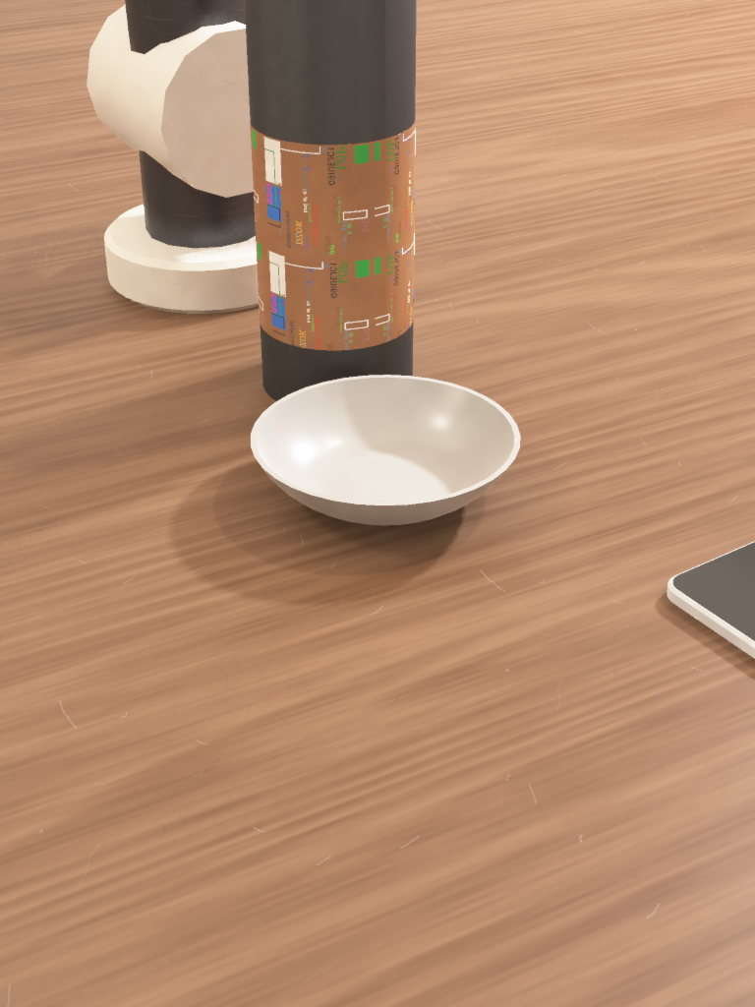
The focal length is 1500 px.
> depth of the surface at (x=128, y=461)
[mm] A rough figure will do.
796 mm
> Compare the depth of the surface at (x=618, y=831) and the bowl near (x=385, y=447); which is closer to the camera?
the surface at (x=618, y=831)
> Estimate, in the real 3D scene, the distance from the bowl near (x=385, y=447) to the surface at (x=128, y=461). [mm] A rough figure will do.
137 mm
> depth of the surface at (x=81, y=205)
[mm] A rough figure will do.
1130 mm
> What depth would a depth sensor at the camera report for the surface at (x=398, y=53)? [mm] A rough figure will do.
752 mm
> Quick one: depth of the surface at (x=171, y=258)? [mm] A rough figure will do.
947 mm
> Tell me the distance from the camera to the surface at (x=173, y=302). [mm] A rough figure will do.
953 mm
